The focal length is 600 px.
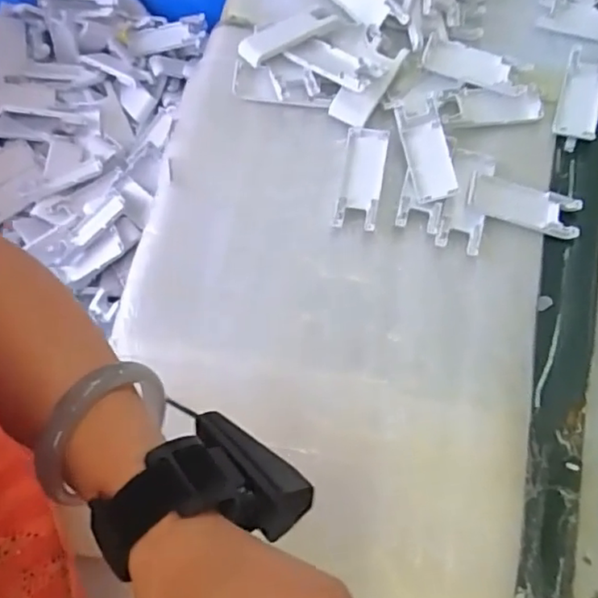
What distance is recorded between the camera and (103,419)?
0.273 meters

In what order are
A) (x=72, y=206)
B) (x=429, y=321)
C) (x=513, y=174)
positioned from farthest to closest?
1. (x=72, y=206)
2. (x=513, y=174)
3. (x=429, y=321)

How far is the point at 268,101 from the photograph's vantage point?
598 mm

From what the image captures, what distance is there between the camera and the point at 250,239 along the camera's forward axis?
1.791 ft

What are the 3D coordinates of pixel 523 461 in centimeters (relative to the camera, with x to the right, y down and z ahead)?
(18.1, 13.1, 48.5)

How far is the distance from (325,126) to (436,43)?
149 mm

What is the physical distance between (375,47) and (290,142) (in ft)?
0.461

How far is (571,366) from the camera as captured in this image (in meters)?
0.519

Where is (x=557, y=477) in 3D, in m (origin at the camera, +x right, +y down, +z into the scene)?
(0.211, 0.146, 0.491)

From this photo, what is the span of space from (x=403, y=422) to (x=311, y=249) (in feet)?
0.565

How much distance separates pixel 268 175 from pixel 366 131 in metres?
0.106

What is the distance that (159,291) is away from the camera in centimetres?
52.7

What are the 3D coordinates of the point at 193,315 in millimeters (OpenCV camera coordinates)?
(-91, 14, 518)

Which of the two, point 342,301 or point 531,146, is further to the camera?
point 531,146

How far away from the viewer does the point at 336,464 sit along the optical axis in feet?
1.595

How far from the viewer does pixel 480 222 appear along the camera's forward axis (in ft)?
1.819

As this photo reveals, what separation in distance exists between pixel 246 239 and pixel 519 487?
30.9 cm

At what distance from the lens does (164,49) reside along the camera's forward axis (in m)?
0.798

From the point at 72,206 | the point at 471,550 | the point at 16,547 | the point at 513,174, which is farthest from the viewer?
the point at 72,206

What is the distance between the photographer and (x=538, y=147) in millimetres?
597

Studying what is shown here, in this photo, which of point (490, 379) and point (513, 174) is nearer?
point (490, 379)

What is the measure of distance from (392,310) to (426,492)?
0.498 ft

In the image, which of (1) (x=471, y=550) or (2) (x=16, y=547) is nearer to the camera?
(2) (x=16, y=547)
